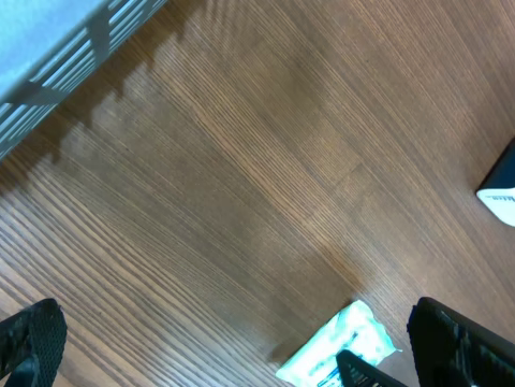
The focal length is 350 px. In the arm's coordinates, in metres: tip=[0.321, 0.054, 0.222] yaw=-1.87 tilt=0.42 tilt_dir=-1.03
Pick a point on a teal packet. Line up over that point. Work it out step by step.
Teal packet: pixel (353, 332)
Where the gripper would land: (164, 193)
Offset right in the picture ≈ 0.206 m
Offset up in the picture ≈ -0.165 m
Picture right, in the arm's axes = (cos(yaw), sin(yaw)) = (cos(-1.87), sin(-1.87)) = (-0.295, -0.956)
Picture up, in the arm's axes = (-sin(yaw), cos(yaw)) = (0.956, -0.295)
Move = offset right × picture right + offset up × picture up = 0.206 × (-0.295, -0.956) + (-0.165) × (0.956, -0.295) = (-0.219, -0.148) m
New position = tip + move = (0.321, 0.054) + (-0.219, -0.148) = (0.102, -0.094) m
Length of the move = √((-0.219)² + (-0.148)²) = 0.264 m
Lined up before moving (within 0.02 m)? 0.264 ≥ 0.02, so no
